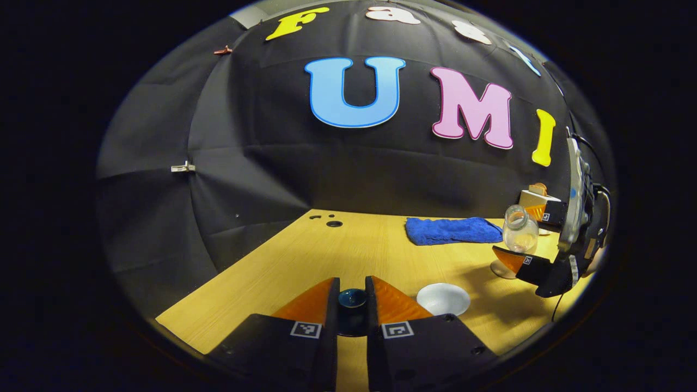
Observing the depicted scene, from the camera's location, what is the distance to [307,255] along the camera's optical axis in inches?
14.88

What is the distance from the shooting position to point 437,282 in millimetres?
267

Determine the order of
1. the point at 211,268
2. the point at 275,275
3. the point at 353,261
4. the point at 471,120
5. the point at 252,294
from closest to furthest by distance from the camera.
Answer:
the point at 252,294 < the point at 275,275 < the point at 353,261 < the point at 471,120 < the point at 211,268

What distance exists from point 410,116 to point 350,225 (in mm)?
450

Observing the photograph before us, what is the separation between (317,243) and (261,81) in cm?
69.6

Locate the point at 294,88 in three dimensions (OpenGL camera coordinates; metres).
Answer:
(-0.185, 0.442, -0.467)

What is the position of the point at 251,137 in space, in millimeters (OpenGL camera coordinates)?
(-377, 282, -568)

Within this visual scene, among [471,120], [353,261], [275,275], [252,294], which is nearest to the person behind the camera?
[252,294]

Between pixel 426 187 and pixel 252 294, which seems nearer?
pixel 252 294

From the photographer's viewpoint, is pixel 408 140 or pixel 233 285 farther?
pixel 408 140

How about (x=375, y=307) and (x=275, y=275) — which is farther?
(x=275, y=275)

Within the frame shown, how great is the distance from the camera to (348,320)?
8.8 cm

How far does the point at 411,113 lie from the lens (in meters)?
0.457

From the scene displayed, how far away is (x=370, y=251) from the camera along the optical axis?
40.8cm

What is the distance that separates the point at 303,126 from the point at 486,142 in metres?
0.645

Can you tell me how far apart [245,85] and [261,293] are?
79.2 cm

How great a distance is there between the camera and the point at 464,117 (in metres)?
0.414

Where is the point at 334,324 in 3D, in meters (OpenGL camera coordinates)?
(-0.008, -0.076, -0.072)

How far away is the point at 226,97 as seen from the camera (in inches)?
18.28

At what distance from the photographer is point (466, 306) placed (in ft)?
0.480

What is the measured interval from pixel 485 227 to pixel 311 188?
64.4 cm

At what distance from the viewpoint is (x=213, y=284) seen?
0.701 ft

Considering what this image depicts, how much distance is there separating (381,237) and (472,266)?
27.5cm
